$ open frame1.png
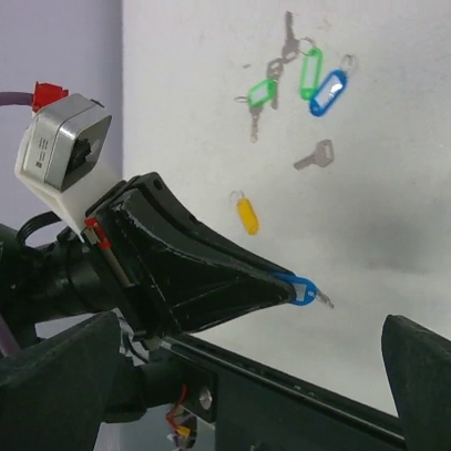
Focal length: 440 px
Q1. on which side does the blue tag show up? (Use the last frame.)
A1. right

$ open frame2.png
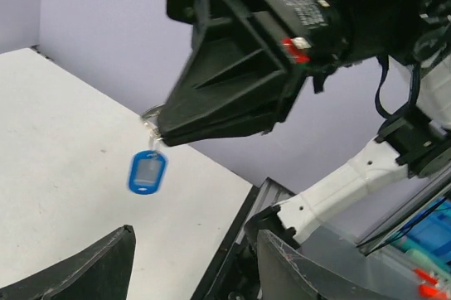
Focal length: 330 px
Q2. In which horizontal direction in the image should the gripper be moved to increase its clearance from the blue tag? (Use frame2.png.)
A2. right

